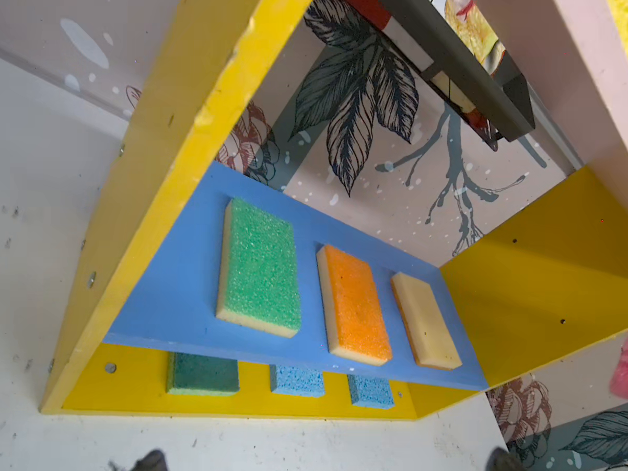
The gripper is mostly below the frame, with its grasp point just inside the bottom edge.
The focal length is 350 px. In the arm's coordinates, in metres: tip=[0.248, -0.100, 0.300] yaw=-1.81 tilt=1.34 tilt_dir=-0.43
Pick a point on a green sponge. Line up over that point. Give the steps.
Green sponge: pixel (259, 286)
Going straight down, the gripper lands: below the image
Gap right in the image ≈ 0.031 m
Gap up in the image ≈ 0.168 m
Image right, in the arm's axes = (cos(yaw), sin(yaw)) = (cos(-1.81), sin(-1.81)) = (-0.237, -0.972)
Image up, in the arm's axes = (-sin(yaw), cos(yaw)) = (0.972, -0.237)
Move = gap right × image right + gap up × image up = 0.031 × (-0.237, -0.972) + 0.168 × (0.972, -0.237) = (0.156, -0.070) m
New position = tip + move = (0.248, -0.100) + (0.156, -0.070) = (0.404, -0.170) m
Distance to move = √(0.156² + (-0.070)²) = 0.171 m
Lined up to begin with (within 0.02 m)? 0.171 ≥ 0.02, so no
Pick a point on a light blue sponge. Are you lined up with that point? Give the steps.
Light blue sponge: pixel (371, 392)
Going straight down, the gripper lands: below the image
Gap right in the image ≈ 0.295 m
Gap up in the image ≈ 0.218 m
Image right, in the arm's axes = (cos(yaw), sin(yaw)) = (cos(-1.81), sin(-1.81)) = (-0.237, -0.972)
Image up, in the arm's axes = (-sin(yaw), cos(yaw)) = (0.972, -0.237)
Move = gap right × image right + gap up × image up = 0.295 × (-0.237, -0.972) + 0.218 × (0.972, -0.237) = (0.142, -0.338) m
New position = tip + move = (0.248, -0.100) + (0.142, -0.338) = (0.390, -0.438) m
Distance to move = √(0.142² + (-0.338)²) = 0.367 m
Lined up (within 0.02 m)? 0.367 ≥ 0.02, so no
